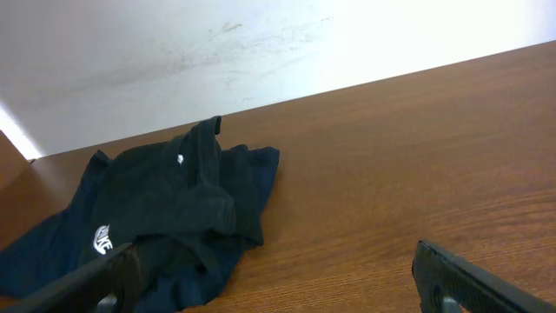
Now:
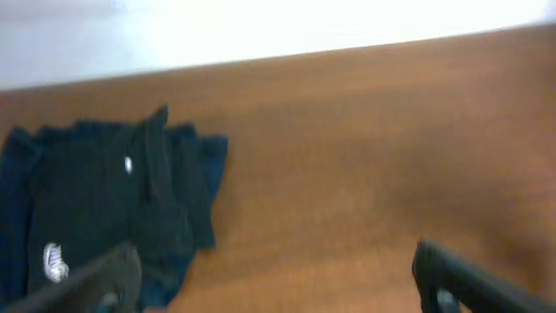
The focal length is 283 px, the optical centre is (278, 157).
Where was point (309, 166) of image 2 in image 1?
[365, 169]
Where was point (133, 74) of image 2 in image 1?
[197, 122]
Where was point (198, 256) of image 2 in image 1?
[245, 256]
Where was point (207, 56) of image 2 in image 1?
[259, 98]
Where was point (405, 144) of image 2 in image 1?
[476, 140]
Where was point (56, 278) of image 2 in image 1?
[102, 252]
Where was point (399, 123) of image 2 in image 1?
[464, 123]
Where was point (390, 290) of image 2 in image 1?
hidden
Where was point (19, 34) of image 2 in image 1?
[115, 96]
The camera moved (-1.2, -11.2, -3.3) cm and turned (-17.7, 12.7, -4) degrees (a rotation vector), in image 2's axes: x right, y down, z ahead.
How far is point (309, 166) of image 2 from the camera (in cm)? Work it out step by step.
In image 1: (365, 169)
Lens distortion: small
Without the rotation = (365, 169) rotated by (17.7, -12.7, 4) degrees = (303, 85)
Shift in y = 85 - 166 = -81 px
Pixels from centre = 85 - 157 = -72 px
Depth = (focal length * move down - pixels from centre * move ahead) / shift = (283 * (-11.2) - (-72) * (-3.3)) / (-81) = (-3169.6 - 237.6) / (-81) = -3407.2 / (-81) = 42.1 cm
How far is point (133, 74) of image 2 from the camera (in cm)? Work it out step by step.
In image 1: (197, 122)
Lens distortion: small
Without the rotation = (197, 122) rotated by (17.7, -12.7, 4) degrees = (117, 8)
Shift in y = 8 - 74 = -66 px
Pixels from centre = 8 - 157 = -149 px
Depth = (focal length * move down - pixels from centre * move ahead) / shift = (283 * (-11.2) - (-149) * (-3.3)) / (-66) = (-3169.6 - 491.7) / (-66) = -3661.3 / (-66) = 55.5 cm
